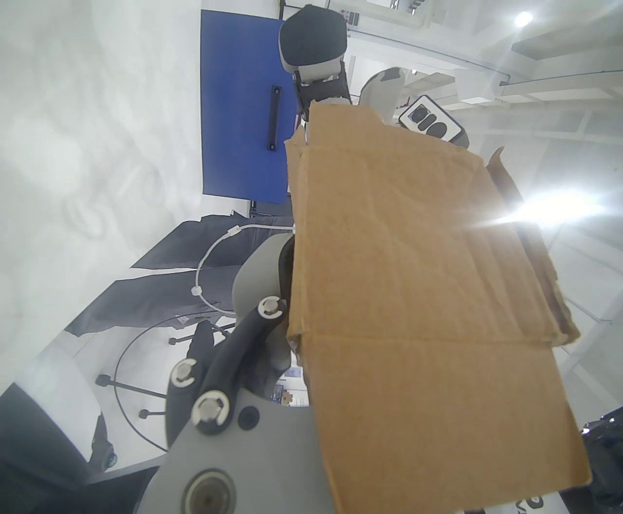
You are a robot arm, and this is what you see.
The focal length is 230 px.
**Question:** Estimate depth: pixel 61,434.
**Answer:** It's roughly 18.6 in from the lens.

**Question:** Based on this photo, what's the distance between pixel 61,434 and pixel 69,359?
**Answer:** Roughly 6.7 in in a straight line.

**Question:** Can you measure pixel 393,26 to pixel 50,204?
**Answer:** 262.9 in or so.

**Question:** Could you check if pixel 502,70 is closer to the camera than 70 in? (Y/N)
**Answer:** N

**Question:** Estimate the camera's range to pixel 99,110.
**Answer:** Roughly 8.2 in.

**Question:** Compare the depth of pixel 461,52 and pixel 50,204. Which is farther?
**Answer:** That's pixel 461,52.

